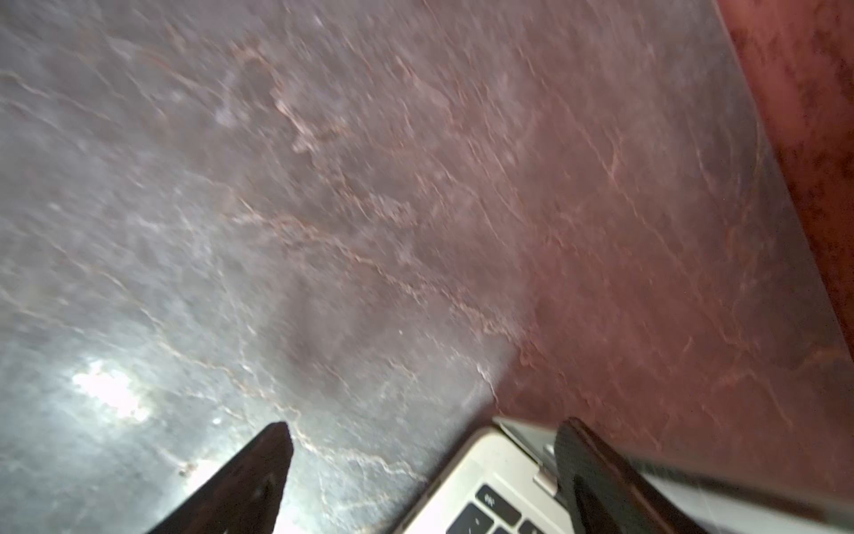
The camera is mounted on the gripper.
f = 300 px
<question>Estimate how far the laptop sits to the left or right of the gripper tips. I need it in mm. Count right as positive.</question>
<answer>+29</answer>
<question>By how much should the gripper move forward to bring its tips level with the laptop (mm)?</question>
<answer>10</answer>
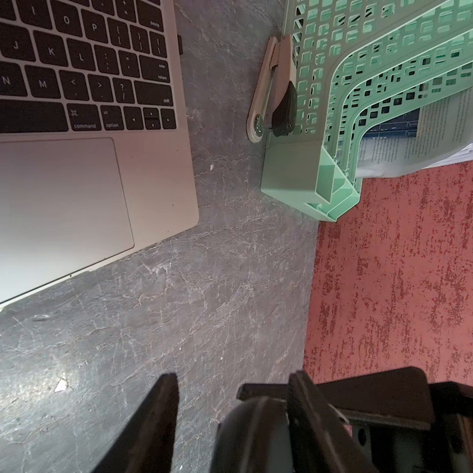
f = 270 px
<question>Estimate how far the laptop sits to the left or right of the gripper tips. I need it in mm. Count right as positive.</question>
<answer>-128</answer>
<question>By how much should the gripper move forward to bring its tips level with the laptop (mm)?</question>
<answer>101</answer>
